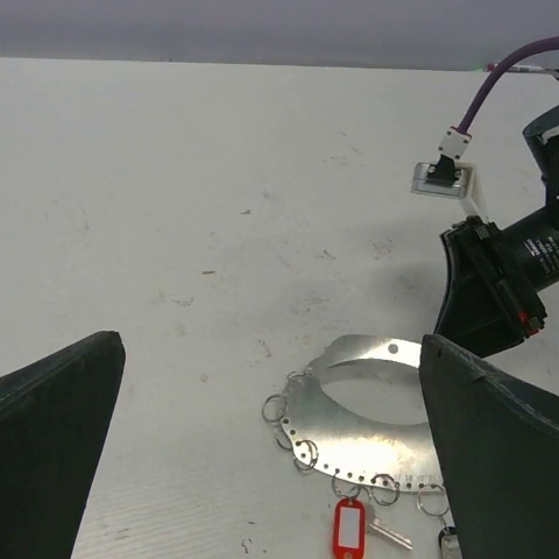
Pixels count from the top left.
### Give the lateral move that would center the gripper on the red-tagged key. A rough figure will do.
52 millimetres to the right or so.

### What is the projected distance from the fingertips to the red-tagged key along the approach direction? A rough figure will do.
Approx. 25 millimetres.

